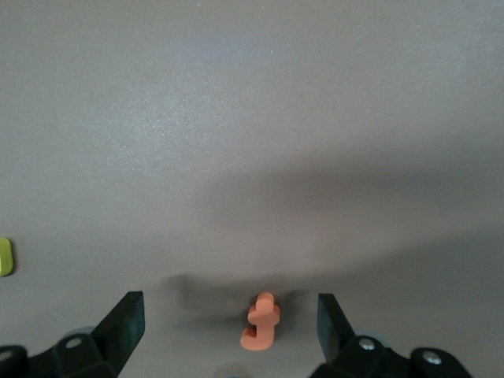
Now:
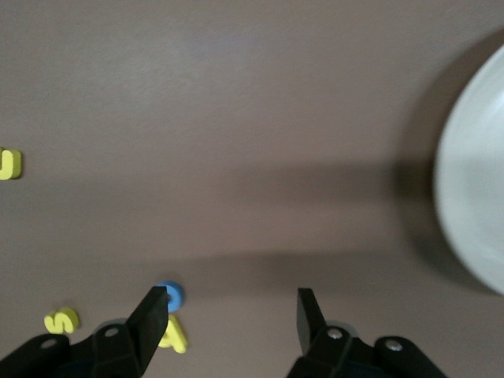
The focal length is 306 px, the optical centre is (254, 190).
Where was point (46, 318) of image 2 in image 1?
out of view
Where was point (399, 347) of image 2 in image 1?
on the gripper
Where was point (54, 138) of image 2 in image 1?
[48, 212]
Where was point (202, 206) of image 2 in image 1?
[260, 266]
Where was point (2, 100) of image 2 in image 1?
out of view
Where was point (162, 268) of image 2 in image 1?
[219, 364]
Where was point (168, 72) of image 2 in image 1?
[180, 92]
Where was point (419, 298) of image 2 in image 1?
out of view
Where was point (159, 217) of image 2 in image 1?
[202, 293]
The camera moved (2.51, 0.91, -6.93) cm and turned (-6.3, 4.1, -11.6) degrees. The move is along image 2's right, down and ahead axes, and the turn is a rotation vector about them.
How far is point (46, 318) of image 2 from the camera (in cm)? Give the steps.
Match in image 1: out of view, so can't triangulate
Depth: about 26.0 cm
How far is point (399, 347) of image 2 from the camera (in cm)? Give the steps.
Match in image 1: it moves with the camera, so can't triangulate
Depth: about 10.1 cm
